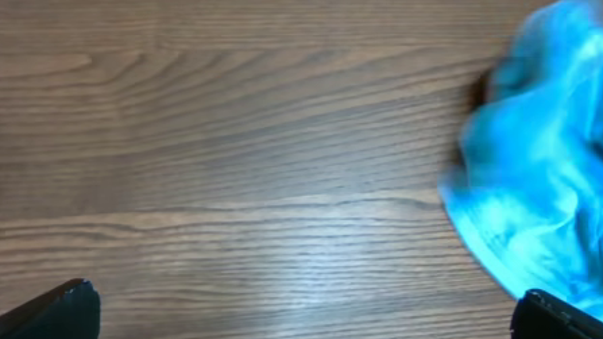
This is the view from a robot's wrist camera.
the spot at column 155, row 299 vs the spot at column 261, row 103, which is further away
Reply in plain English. Given the spot at column 155, row 299 and the spot at column 261, row 103, the farther one from the lens is the spot at column 261, row 103.
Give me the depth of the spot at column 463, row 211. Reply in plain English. Measured from the camera, the spot at column 463, row 211 is 31.6 cm away.
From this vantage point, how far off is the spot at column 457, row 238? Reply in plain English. The z-distance from the camera to the spot at column 457, row 238 is 31.1 cm.
